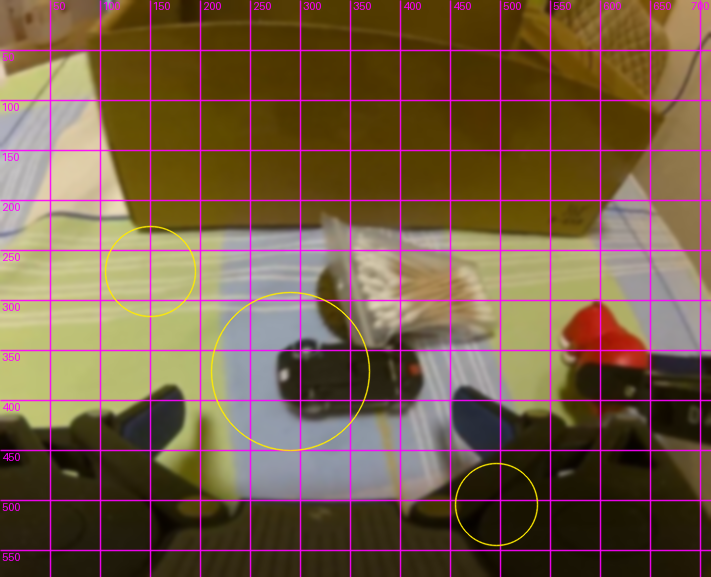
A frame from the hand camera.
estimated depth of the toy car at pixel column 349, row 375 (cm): 17.7
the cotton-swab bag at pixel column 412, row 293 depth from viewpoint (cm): 19.7
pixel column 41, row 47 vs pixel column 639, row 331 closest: pixel column 639, row 331
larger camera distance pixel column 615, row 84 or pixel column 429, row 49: pixel column 615, row 84
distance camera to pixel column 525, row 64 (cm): 16.5
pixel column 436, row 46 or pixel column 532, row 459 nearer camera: pixel column 532, row 459
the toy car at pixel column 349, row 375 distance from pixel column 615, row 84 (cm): 28.2
